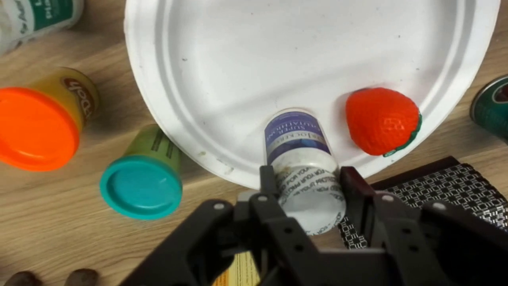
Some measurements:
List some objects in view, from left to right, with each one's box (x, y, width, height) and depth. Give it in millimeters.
orange lid Play-Doh container: [0, 68, 98, 103], 159 mm
green can: [100, 124, 82, 95], 185 mm
white oval plate: [125, 0, 375, 189], 196 mm
black patterned box: [338, 157, 170, 92], 224 mm
red plastic strawberry: [346, 88, 75, 69], 183 mm

